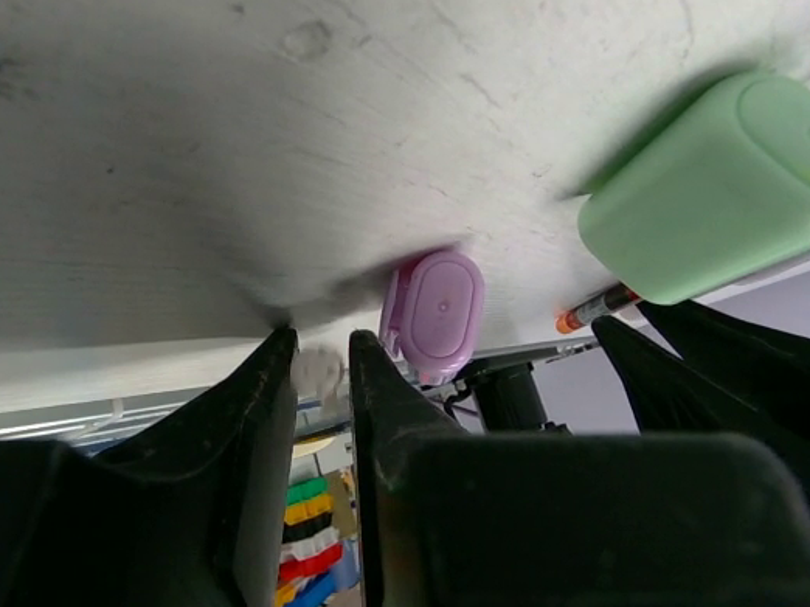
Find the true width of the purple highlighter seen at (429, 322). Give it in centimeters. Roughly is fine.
2 centimeters
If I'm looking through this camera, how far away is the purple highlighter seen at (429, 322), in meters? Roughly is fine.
0.11 meters
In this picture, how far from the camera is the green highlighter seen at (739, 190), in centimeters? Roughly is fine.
7 centimeters
